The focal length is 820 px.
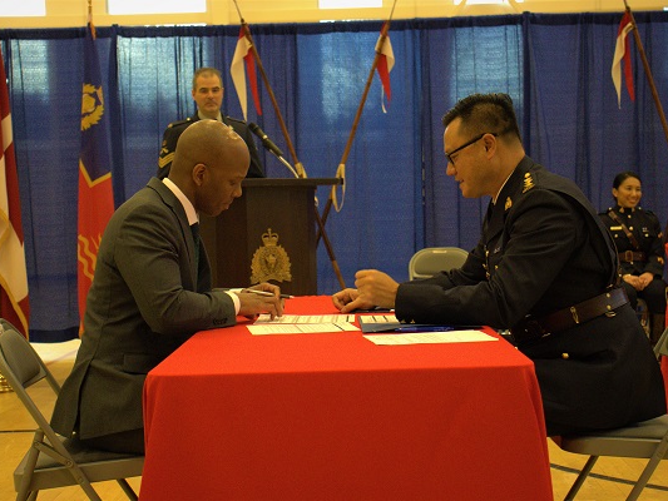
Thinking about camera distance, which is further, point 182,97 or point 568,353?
point 182,97

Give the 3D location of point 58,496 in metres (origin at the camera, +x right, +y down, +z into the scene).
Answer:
(-1.02, 0.91, 3.06)

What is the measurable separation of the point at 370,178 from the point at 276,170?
752mm

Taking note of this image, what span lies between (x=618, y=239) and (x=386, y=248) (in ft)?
5.89

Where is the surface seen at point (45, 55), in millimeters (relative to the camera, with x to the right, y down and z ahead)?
(-2252, -1523, 6430)

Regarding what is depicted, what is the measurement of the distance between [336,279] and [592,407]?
15.4ft

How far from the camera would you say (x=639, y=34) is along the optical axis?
643 cm

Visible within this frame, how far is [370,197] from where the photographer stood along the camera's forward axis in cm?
660

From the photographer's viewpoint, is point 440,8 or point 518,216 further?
point 440,8

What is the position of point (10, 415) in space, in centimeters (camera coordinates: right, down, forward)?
(-172, 88, 439)

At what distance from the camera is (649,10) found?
6.46 m

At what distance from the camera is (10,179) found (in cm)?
522

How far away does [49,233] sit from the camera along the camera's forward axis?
651 centimetres

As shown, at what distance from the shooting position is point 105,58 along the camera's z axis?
21.3ft

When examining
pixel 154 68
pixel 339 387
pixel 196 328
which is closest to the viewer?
pixel 339 387

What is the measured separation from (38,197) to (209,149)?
189 inches

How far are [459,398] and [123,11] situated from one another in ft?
19.8

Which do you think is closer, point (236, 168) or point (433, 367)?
point (433, 367)

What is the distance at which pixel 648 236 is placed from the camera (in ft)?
18.8

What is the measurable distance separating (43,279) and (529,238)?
5.34m

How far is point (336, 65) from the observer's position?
21.4 feet

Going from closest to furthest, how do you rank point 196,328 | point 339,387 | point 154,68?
point 339,387, point 196,328, point 154,68

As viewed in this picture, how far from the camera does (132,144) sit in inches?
256
